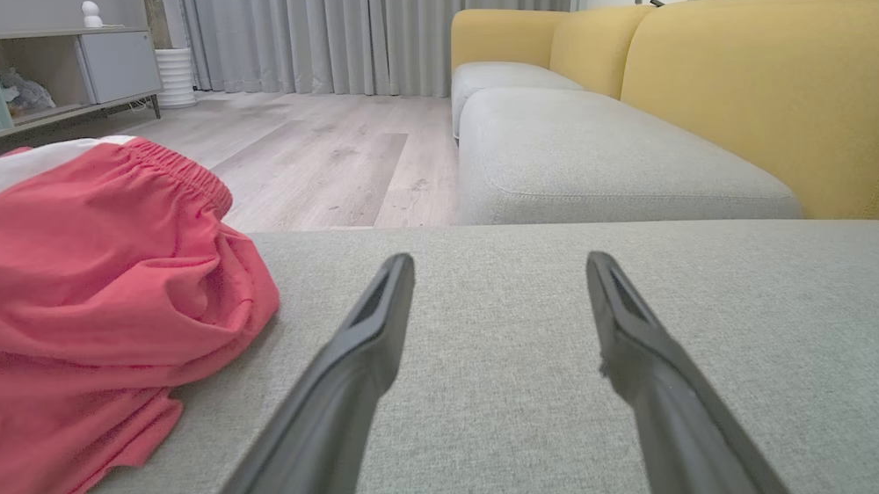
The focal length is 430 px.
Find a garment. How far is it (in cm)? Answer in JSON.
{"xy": [66, 291], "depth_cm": 17.6}
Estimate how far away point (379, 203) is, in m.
1.434
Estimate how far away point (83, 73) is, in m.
1.893
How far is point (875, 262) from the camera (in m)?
0.389
